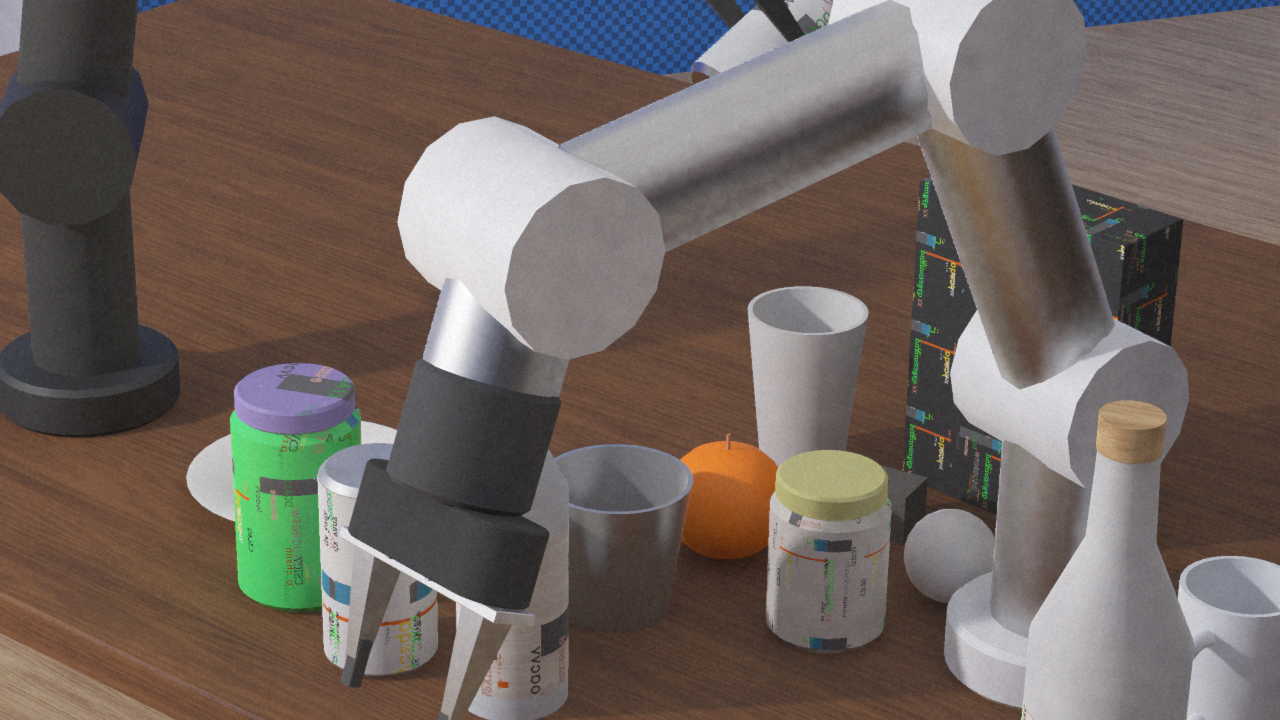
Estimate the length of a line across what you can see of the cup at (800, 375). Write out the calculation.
Actual size: about 6.8 cm
Edges: (753, 379), (858, 371)
Size in the image = sqrt((858 - 753)^2 + (379 - 371)^2) = 105 px
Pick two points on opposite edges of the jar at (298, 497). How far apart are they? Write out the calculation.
Actual size: about 14.7 cm
Edges: (293, 363), (303, 611)
Size in the image = sqrt((303 - 293)^2 + (611 - 363)^2) = 248 px
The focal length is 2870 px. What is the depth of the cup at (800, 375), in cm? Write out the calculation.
Distance from the camera = focal length * actual size / size in the image = 2870 * 6.8 / 105 = 185.9 cm
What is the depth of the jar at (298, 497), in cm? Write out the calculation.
Distance from the camera = focal length * actual size / size in the image = 2870 * 14.7 / 248 = 170.1 cm
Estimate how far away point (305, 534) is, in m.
1.684
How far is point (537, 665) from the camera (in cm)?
159.3
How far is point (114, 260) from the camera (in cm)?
190.5
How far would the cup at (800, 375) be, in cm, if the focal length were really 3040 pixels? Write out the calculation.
Distance from the camera = focal length * actual size / size in the image = 3040 * 6.8 / 105 = 196.9 cm
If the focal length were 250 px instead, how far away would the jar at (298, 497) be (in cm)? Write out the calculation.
Distance from the camera = focal length * actual size / size in the image = 250 * 14.7 / 248 = 14.8 cm
